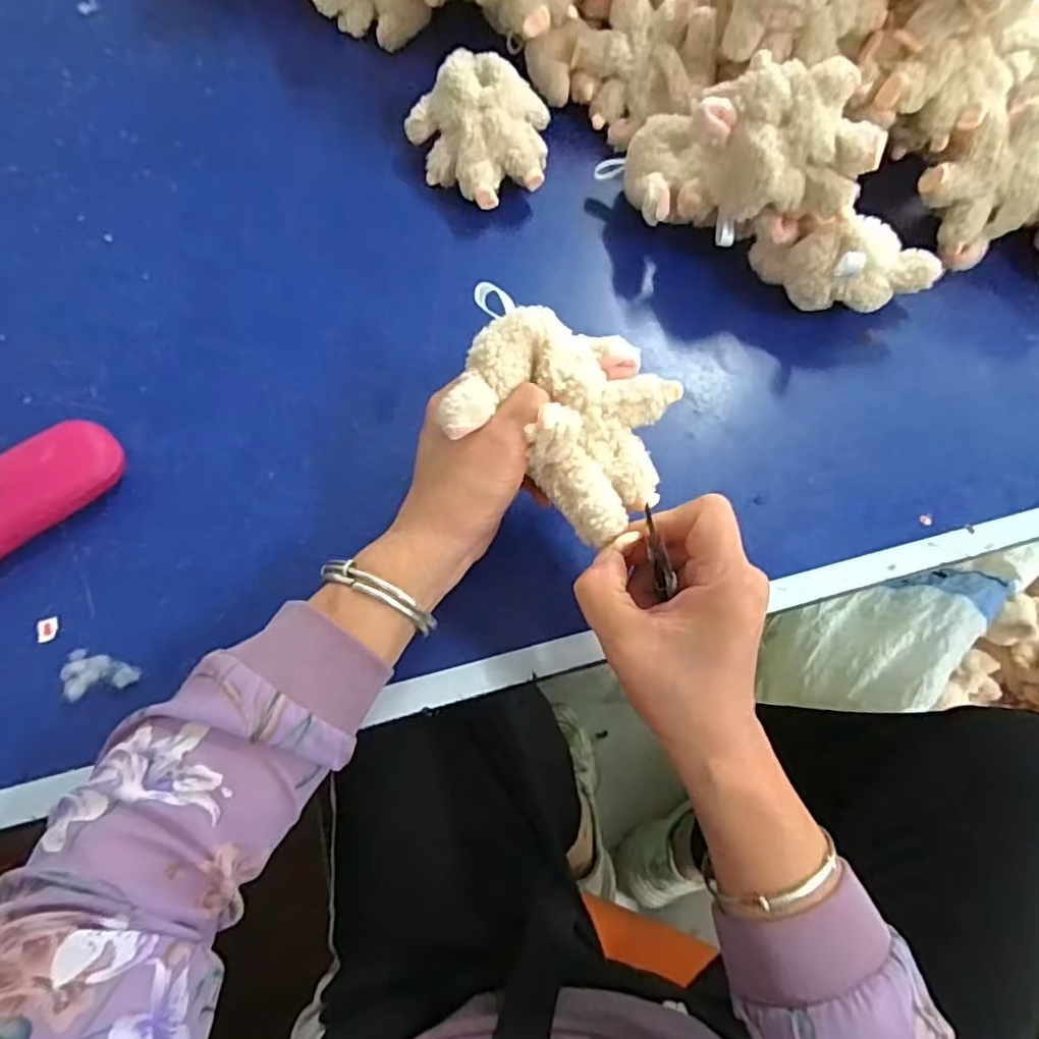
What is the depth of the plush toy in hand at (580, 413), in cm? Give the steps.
Opposite edges: (468, 349), (659, 498)
Real size ≈ 12.9 cm
Size in the image = √((659 − 468)² + (498 − 349)²) = 242 px
Focal length ≈ 620 px
Distance from the camera = focal length × real size ÷ size in the image = 620 × 12.9 ÷ 242 = 33.0 cm
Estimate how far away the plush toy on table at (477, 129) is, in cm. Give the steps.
Opposite edges: (482, 52), (482, 210)
Real size ≈ 13.0 cm
Size in the image = 210 − 52 = 158 px
Distance from the camera = focal length × real size ÷ size in the image = 620 × 13.0 ÷ 158 = 51.0 cm
